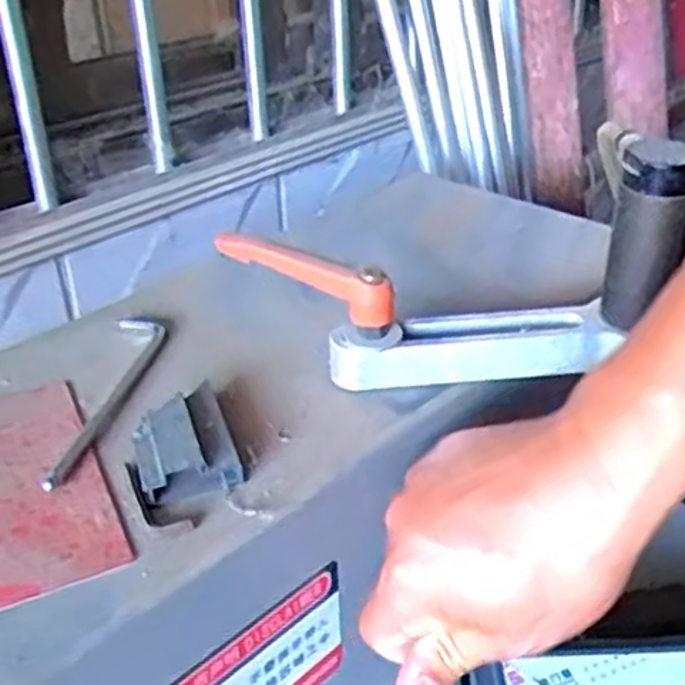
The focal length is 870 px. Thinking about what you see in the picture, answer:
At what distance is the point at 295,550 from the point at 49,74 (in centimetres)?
68.1

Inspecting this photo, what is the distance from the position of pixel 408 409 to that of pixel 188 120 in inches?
25.99

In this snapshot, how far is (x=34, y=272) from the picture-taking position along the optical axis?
775mm

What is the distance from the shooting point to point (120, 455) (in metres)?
0.41

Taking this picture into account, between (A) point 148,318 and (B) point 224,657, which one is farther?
(A) point 148,318

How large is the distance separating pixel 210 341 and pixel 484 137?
1.934 feet

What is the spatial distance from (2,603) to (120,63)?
821mm

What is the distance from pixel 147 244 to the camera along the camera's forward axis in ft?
2.78

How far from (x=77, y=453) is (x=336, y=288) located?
145 mm

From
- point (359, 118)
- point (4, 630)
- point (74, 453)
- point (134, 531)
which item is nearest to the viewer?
point (4, 630)

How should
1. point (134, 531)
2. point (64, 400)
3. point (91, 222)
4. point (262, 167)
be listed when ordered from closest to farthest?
point (134, 531) → point (64, 400) → point (91, 222) → point (262, 167)

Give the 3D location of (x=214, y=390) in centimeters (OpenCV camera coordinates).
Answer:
(-6.5, 2.5, 44.7)

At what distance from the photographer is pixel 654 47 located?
81.6 centimetres

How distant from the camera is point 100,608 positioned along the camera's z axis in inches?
13.02

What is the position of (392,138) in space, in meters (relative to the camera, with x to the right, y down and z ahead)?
(0.061, -0.250, 1.064)

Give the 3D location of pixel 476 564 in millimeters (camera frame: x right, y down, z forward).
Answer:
(53, 89, 351)

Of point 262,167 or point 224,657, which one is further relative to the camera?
point 262,167

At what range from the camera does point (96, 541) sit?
360 mm

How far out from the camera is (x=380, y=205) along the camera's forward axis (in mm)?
670

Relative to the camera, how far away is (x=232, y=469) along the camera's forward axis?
0.38 meters

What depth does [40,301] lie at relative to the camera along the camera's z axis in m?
0.79

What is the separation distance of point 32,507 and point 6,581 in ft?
0.15

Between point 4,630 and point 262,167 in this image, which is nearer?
point 4,630
